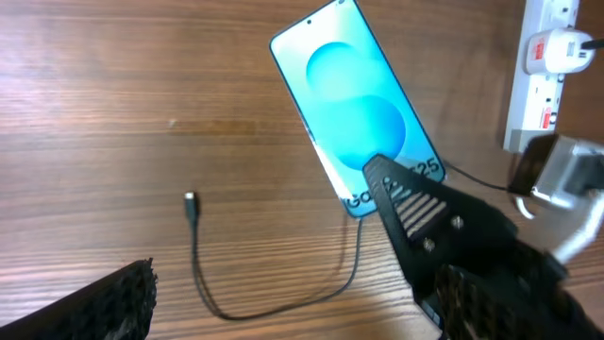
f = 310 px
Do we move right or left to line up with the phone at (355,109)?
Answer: right
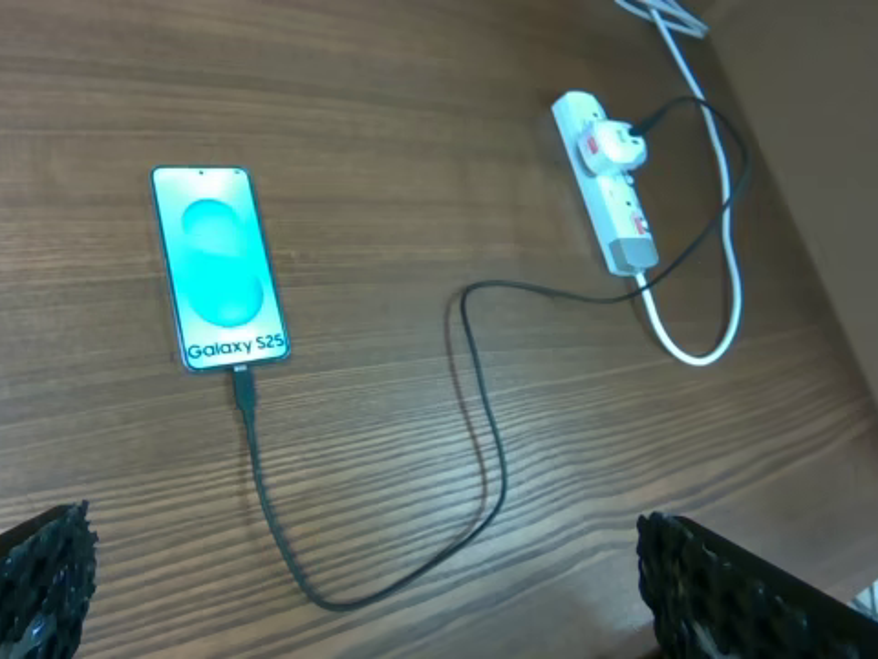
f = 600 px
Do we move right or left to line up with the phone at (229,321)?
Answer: left
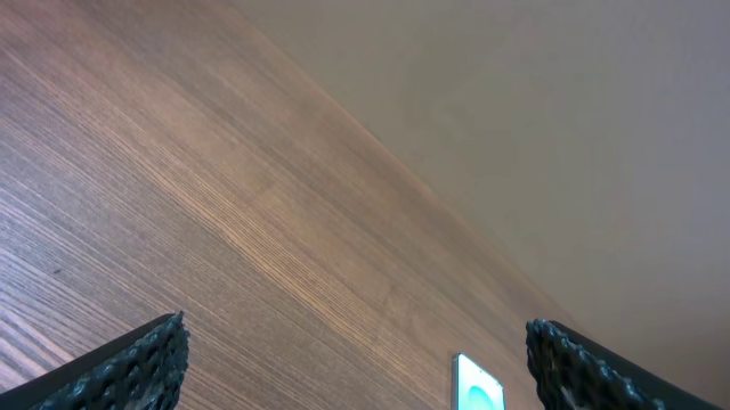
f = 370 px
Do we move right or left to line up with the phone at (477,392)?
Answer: right
